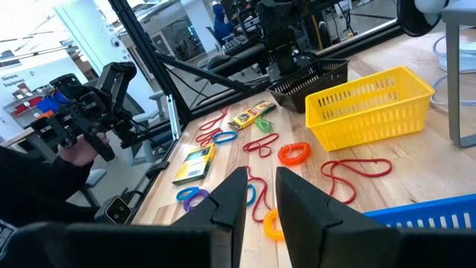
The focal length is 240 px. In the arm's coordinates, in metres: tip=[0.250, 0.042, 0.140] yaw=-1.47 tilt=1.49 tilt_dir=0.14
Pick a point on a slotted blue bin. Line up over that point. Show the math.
Slotted blue bin: at (450, 212)
Where the gripper would land: below the picture
Error right in the picture ≈ 0.102 m
Error up in the picture ≈ 0.039 m
Picture right, in the arm's axes = (cos(yaw), sin(yaw)) = (cos(-1.47), sin(-1.47)) = (0.101, -0.995)
Picture up, in the arm's axes = (-sin(yaw), cos(yaw)) = (0.995, 0.101)
Move = error right * picture right + error up * picture up = 0.102 * (0.101, -0.995) + 0.039 * (0.995, 0.101) = (0.049, -0.098) m
New position = tip + move = (0.250, 0.042) + (0.049, -0.098) = (0.299, -0.056) m
Distance to move = sqrt(0.049^2 + (-0.098)^2) = 0.110 m
Lined up before the move (within 0.02 m)? 0.110 >= 0.02, so no
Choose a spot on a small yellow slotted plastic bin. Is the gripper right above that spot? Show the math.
Small yellow slotted plastic bin: at (369, 110)
Where the gripper would land: below the picture
Error right in the picture ≈ 0.125 m
Error up in the picture ≈ 0.198 m
Picture right, in the arm's axes = (cos(yaw), sin(yaw)) = (cos(-1.47), sin(-1.47)) = (0.101, -0.995)
Picture up, in the arm's axes = (-sin(yaw), cos(yaw)) = (0.995, 0.101)
Move = error right * picture right + error up * picture up = 0.125 * (0.101, -0.995) + 0.198 * (0.995, 0.101) = (0.210, -0.104) m
New position = tip + move = (0.250, 0.042) + (0.210, -0.104) = (0.460, -0.062) m
Distance to move = sqrt(0.210^2 + (-0.104)^2) = 0.234 m
Lined up (within 0.02 m)? 0.234 >= 0.02, so no
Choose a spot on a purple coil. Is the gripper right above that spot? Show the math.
Purple coil: at (187, 201)
Where the gripper would land: below the picture
Error right in the picture ≈ -0.177 m
Error up in the picture ≈ 0.230 m
Picture right, in the arm's axes = (cos(yaw), sin(yaw)) = (cos(-1.47), sin(-1.47)) = (0.101, -0.995)
Picture up, in the arm's axes = (-sin(yaw), cos(yaw)) = (0.995, 0.101)
Move = error right * picture right + error up * picture up = -0.177 * (0.101, -0.995) + 0.230 * (0.995, 0.101) = (0.211, 0.199) m
New position = tip + move = (0.250, 0.042) + (0.211, 0.199) = (0.461, 0.241) m
Distance to move = sqrt(0.211^2 + 0.199^2) = 0.290 m
Lined up (within 0.02 m)? 0.290 >= 0.02, so no
